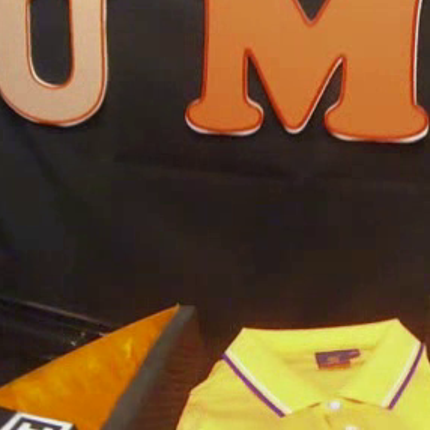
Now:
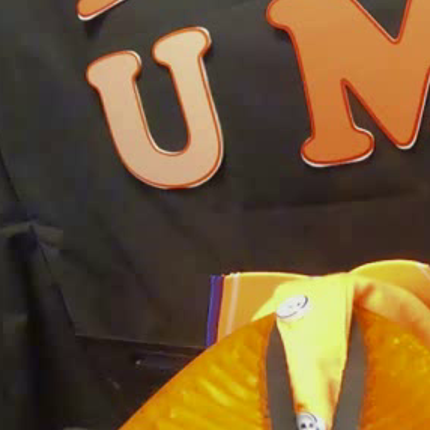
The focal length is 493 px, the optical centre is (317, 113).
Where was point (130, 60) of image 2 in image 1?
out of view
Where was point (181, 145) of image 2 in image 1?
[61, 79]
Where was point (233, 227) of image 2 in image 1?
[98, 178]
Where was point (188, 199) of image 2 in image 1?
[57, 138]
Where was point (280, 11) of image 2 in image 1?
out of view
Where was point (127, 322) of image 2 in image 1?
out of view
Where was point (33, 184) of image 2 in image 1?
out of view
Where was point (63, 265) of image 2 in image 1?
out of view
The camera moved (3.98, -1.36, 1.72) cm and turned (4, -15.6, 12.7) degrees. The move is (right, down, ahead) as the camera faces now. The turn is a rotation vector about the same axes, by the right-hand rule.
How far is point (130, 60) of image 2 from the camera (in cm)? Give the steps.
Same point in image 1: out of view, so can't triangulate
Depth ≈ 95.1 cm
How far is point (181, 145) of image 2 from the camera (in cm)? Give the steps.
Same point in image 1: (61, 79)
Lens distortion: too large to triangulate
Depth ≈ 91.7 cm
